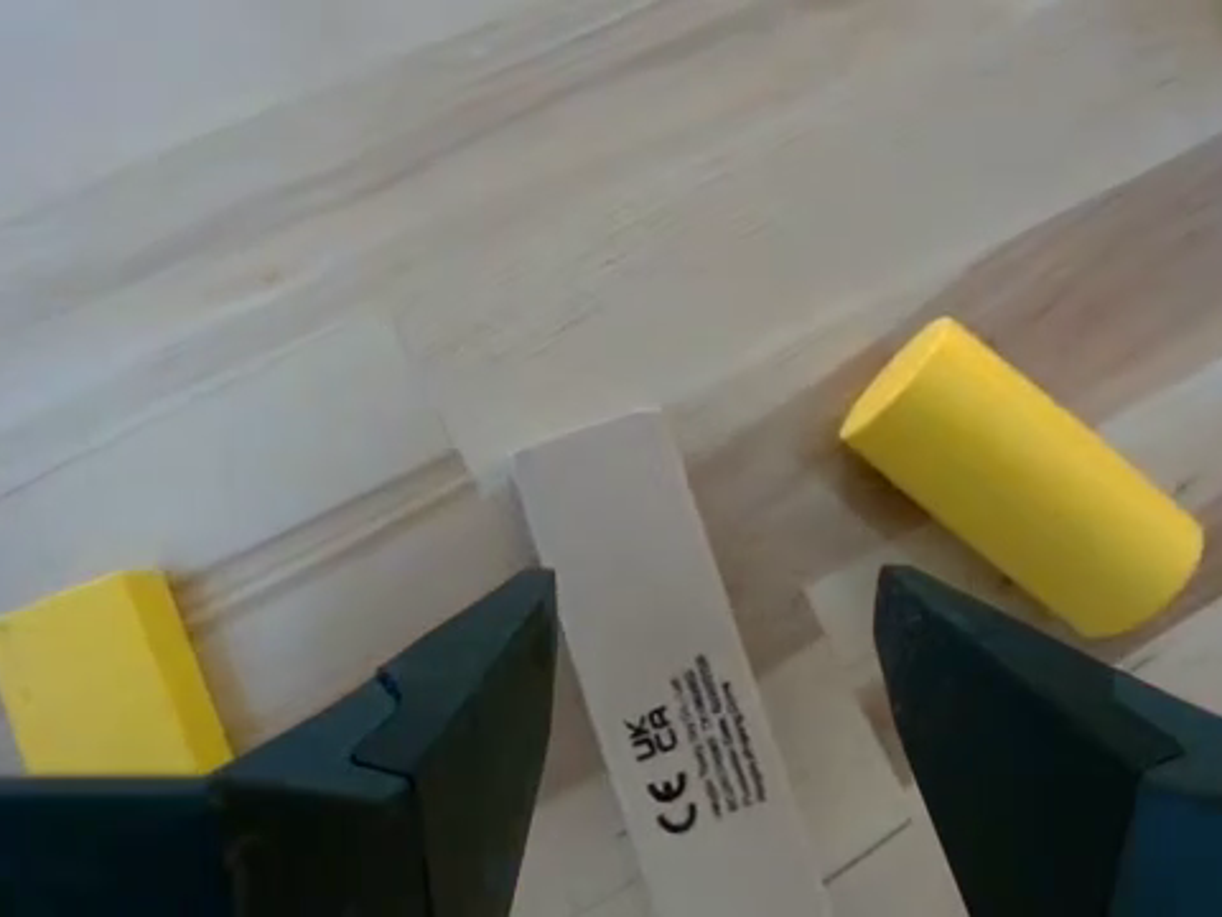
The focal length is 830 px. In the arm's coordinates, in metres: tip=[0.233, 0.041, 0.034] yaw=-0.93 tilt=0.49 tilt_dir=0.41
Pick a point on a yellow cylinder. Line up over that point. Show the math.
Yellow cylinder: at (1024, 480)
Going straight down, the gripper lands at: (676, 599)
Offset right in the picture ≈ 0.057 m
Offset up in the picture ≈ 0.020 m
Picture right, in the arm's axes = (cos(yaw), sin(yaw)) = (cos(-0.93), sin(-0.93)) = (0.598, -0.802)
Picture up, in the arm's axes = (-sin(yaw), cos(yaw)) = (0.802, 0.598)
Move = offset right × picture right + offset up × picture up = 0.057 × (0.598, -0.802) + 0.020 × (0.802, 0.598) = (0.050, -0.034) m
New position = tip + move = (0.233, 0.041) + (0.050, -0.034) = (0.283, 0.007) m
Distance to move = √(0.050² + (-0.034)²) = 0.060 m
Lined up before moving (within 0.02 m)? 0.060 ≥ 0.02, so no
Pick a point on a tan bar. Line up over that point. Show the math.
Tan bar: at (653, 668)
Going straight down, the gripper lands at: (676, 599)
Offset right in the picture ≈ -0.005 m
Offset up in the picture ≈ -0.013 m
Picture right, in the arm's axes = (cos(yaw), sin(yaw)) = (cos(-0.93), sin(-0.93)) = (0.598, -0.802)
Picture up, in the arm's axes = (-sin(yaw), cos(yaw)) = (0.802, 0.598)
Move = offset right × picture right + offset up × picture up = -0.005 × (0.598, -0.802) + (-0.013) × (0.802, 0.598) = (-0.013, -0.004) m
New position = tip + move = (0.233, 0.041) + (-0.013, -0.004) = (0.220, 0.037) m
Distance to move = √((-0.013)² + (-0.004)²) = 0.014 m
Lined up before moving (within 0.02 m)? 0.014 < 0.02, so yes
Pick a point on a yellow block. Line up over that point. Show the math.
Yellow block: at (87, 676)
Going straight down, the gripper lands at: (676, 599)
Offset right in the picture ≈ -0.098 m
Offset up in the picture ≈ -0.011 m
Picture right, in the arm's axes = (cos(yaw), sin(yaw)) = (cos(-0.93), sin(-0.93)) = (0.598, -0.802)
Picture up, in the arm's axes = (-sin(yaw), cos(yaw)) = (0.802, 0.598)
Move = offset right × picture right + offset up × picture up = -0.098 × (0.598, -0.802) + (-0.011) × (0.802, 0.598) = (-0.067, 0.072) m
New position = tip + move = (0.233, 0.041) + (-0.067, 0.072) = (0.166, 0.113) m
Distance to move = √((-0.067)² + 0.072²) = 0.098 m
Lined up before moving (within 0.02 m)? 0.098 ≥ 0.02, so no
